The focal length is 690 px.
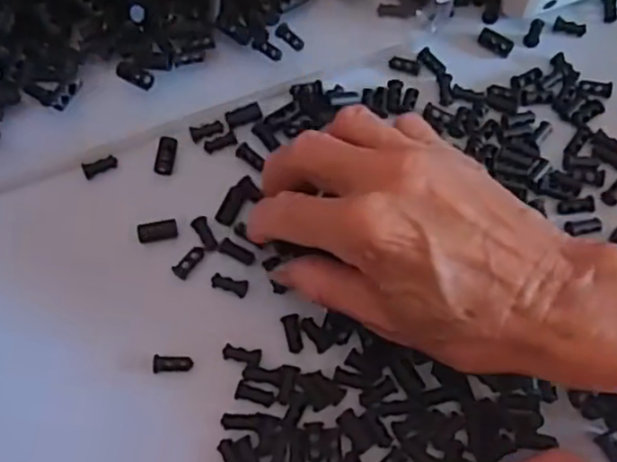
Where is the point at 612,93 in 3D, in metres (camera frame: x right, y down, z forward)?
(0.153, -0.069, 0.345)

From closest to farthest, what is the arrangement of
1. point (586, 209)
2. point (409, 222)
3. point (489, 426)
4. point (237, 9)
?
1. point (409, 222)
2. point (489, 426)
3. point (586, 209)
4. point (237, 9)

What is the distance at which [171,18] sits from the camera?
0.36m

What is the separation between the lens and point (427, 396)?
293 mm

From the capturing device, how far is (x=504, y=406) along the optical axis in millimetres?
292

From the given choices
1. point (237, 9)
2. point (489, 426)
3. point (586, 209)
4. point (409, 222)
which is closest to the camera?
point (409, 222)

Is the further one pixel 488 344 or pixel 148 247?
pixel 148 247

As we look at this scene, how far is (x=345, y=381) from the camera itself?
298 mm

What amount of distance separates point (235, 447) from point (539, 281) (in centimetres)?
14.0

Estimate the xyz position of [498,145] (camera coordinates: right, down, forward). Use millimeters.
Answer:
(93, -42, 336)

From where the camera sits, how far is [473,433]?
0.29m

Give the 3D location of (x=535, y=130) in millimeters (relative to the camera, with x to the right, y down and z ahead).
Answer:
(112, -50, 339)

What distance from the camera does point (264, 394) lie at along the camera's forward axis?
296 mm

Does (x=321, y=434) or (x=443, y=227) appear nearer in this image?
(x=443, y=227)

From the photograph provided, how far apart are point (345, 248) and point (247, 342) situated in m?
0.08

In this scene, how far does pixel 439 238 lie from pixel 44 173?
20.3 cm

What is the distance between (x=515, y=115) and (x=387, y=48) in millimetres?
75

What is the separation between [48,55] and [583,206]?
0.28m

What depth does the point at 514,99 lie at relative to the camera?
0.35 metres

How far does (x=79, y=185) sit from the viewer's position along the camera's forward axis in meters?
0.34

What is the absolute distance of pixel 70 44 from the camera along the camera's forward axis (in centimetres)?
35.9

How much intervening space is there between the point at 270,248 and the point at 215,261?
26mm

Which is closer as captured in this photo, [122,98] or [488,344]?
[488,344]
